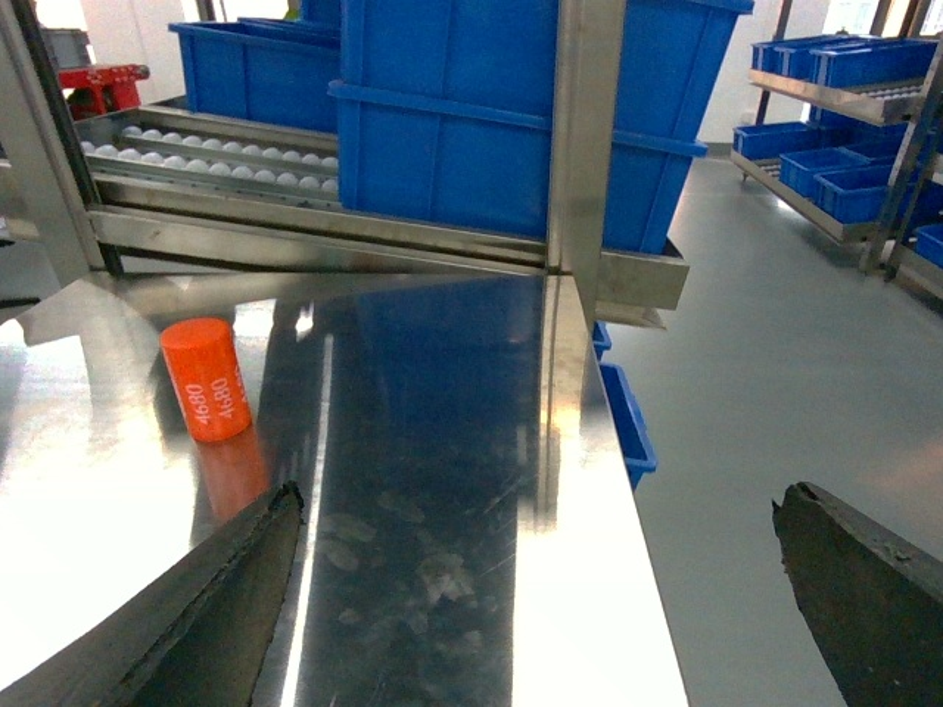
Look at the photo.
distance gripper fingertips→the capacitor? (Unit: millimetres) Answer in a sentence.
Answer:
The straight-line distance between the gripper tips and the capacitor is 377 millimetres.
